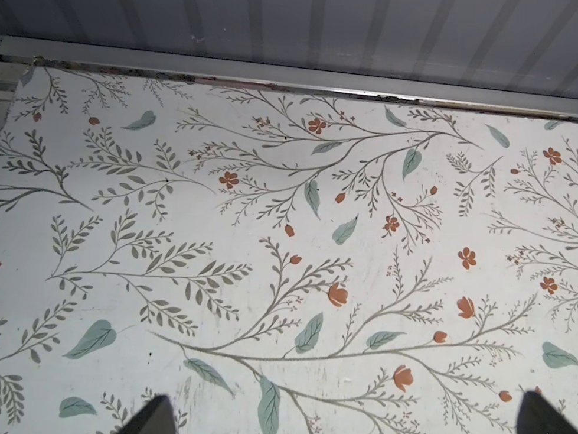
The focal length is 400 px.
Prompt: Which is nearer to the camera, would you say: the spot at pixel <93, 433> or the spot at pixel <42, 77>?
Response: The spot at pixel <93, 433>

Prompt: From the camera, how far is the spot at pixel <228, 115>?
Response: About 36.7 cm

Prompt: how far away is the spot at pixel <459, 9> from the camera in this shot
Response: About 32.0 cm

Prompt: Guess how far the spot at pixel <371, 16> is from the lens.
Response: About 33.6 cm

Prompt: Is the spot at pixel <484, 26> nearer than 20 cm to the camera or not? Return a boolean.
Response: False

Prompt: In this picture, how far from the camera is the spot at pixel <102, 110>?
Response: About 36.6 cm

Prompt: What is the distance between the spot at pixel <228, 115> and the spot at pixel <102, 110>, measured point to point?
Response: About 10.6 cm

